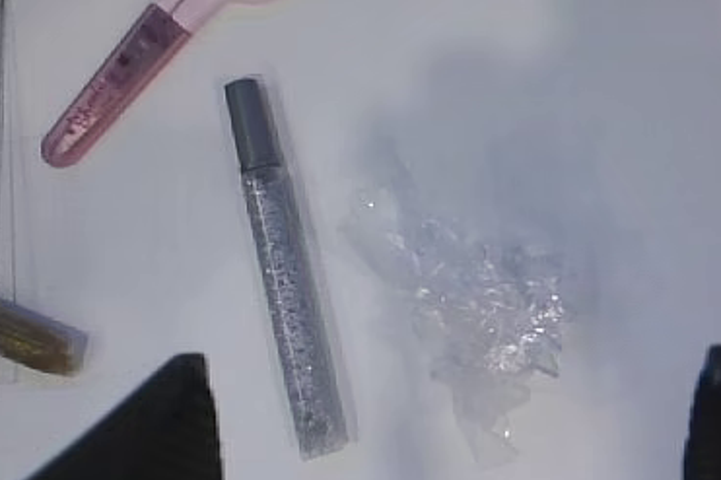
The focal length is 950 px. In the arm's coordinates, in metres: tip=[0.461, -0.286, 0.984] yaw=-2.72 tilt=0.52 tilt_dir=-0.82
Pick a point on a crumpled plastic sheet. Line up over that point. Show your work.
Crumpled plastic sheet: at (473, 302)
Spot straight below the gripper: (542, 289)
Offset right in the picture ~ -0.024 m
Offset up in the picture ~ -0.005 m
Picture right, in the arm's axes = (cos(yaw), sin(yaw)) = (cos(-2.72), sin(-2.72)) = (-0.912, -0.409)
Picture up, in the arm's axes = (-sin(yaw), cos(yaw)) = (0.409, -0.912)
Move = offset right * picture right + offset up * picture up = -0.024 * (-0.912, -0.409) + (-0.005) * (0.409, -0.912) = (0.020, 0.014) m
Goal = tip + move = (0.461, -0.286) + (0.020, 0.014) = (0.481, -0.272) m
Distance to move = sqrt(0.020**2 + 0.014**2) = 0.024 m
Lined up before moving (within 0.02 m)? 0.024 >= 0.02, so no
